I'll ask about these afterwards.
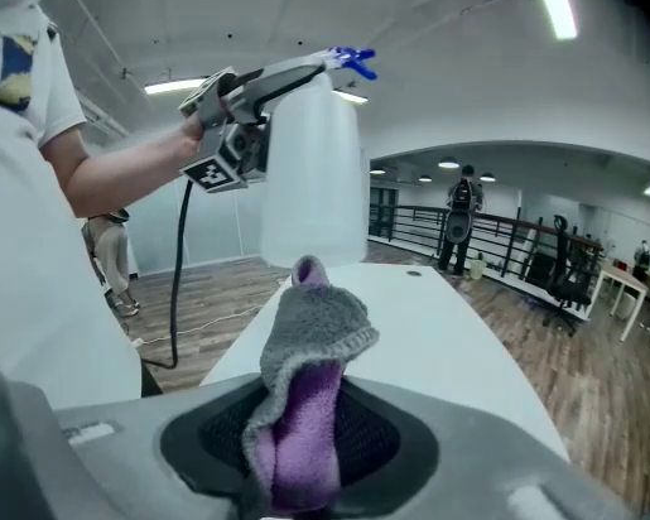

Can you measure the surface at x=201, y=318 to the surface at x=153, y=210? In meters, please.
Measured in 3D, the distance from the surface at x=201, y=318 to the surface at x=153, y=210 is 2.47 metres.
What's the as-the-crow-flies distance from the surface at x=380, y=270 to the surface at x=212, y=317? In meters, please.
The surface at x=212, y=317 lies at a distance from the surface at x=380, y=270 of about 1.57 metres.
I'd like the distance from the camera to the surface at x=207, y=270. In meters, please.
Along the camera's viewing axis, the surface at x=207, y=270 is 2.81 metres out.
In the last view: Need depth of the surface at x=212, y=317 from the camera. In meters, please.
The distance between the lens and the surface at x=212, y=317 is 1.55 metres.
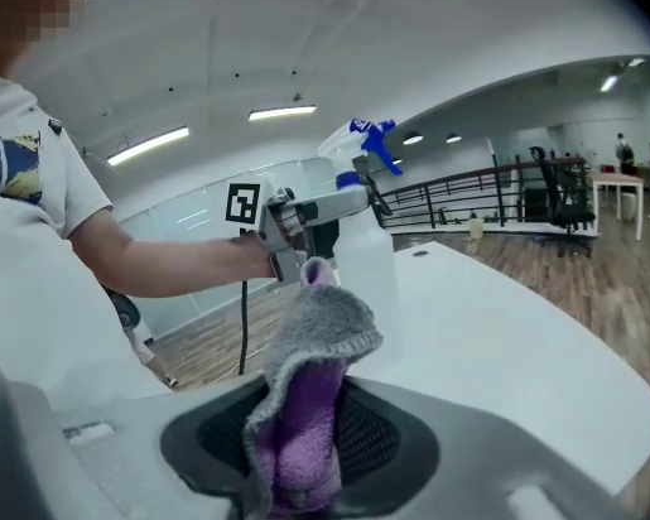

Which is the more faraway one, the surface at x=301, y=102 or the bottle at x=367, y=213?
Of the pair the surface at x=301, y=102 and the bottle at x=367, y=213, the one farther out is the surface at x=301, y=102.
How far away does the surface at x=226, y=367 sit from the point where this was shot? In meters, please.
The camera is separated from the surface at x=226, y=367 by 1.41 metres.
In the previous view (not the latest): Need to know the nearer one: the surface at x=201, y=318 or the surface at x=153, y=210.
In the depth comparison of the surface at x=201, y=318 and the surface at x=153, y=210, the closer one is the surface at x=201, y=318.
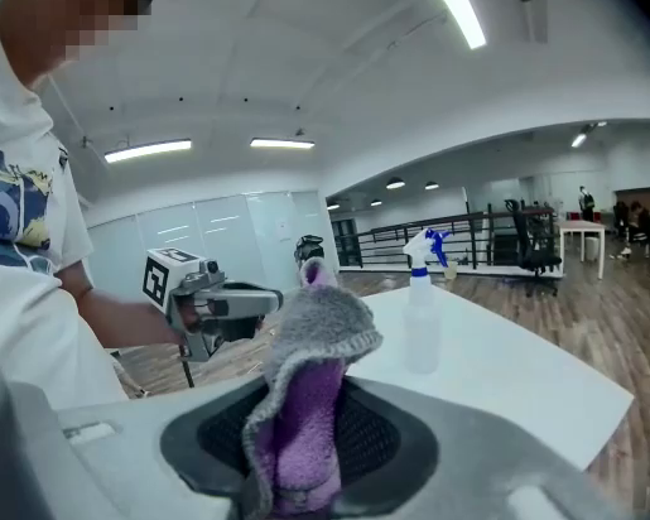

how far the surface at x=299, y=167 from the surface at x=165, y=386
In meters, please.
Measured in 3D, the distance from the surface at x=299, y=167 to the surface at x=165, y=386 is 4.62 metres.
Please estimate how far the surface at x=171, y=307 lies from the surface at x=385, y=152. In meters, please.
The surface at x=385, y=152 lies at a distance from the surface at x=171, y=307 of about 3.97 metres.
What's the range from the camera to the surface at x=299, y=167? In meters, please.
The z-distance from the camera to the surface at x=299, y=167 is 4.24 metres.
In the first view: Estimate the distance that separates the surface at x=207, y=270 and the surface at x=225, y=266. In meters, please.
The surface at x=207, y=270 and the surface at x=225, y=266 sit about 0.31 metres from each other.
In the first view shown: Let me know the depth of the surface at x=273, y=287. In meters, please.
The distance between the camera and the surface at x=273, y=287 comes out to 2.19 metres.
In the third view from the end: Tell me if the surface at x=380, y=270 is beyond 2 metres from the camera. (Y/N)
N.
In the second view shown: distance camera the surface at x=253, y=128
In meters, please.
The camera sees the surface at x=253, y=128 at a depth of 3.26 metres.
